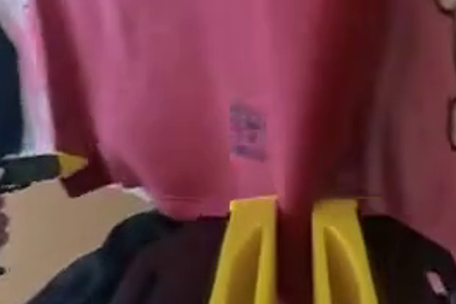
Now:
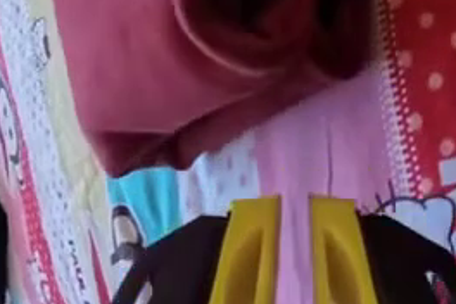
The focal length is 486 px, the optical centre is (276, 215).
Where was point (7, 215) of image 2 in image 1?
[16, 45]
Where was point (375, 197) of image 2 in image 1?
out of view
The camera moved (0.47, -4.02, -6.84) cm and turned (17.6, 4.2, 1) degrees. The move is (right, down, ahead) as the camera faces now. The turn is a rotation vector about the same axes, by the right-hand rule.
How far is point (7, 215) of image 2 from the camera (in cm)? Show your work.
Same point in image 1: (16, 45)
Lens distortion: too large to triangulate
Depth: about 77.0 cm
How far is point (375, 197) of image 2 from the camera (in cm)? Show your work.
Same point in image 1: out of view, so can't triangulate
Depth: about 23.6 cm
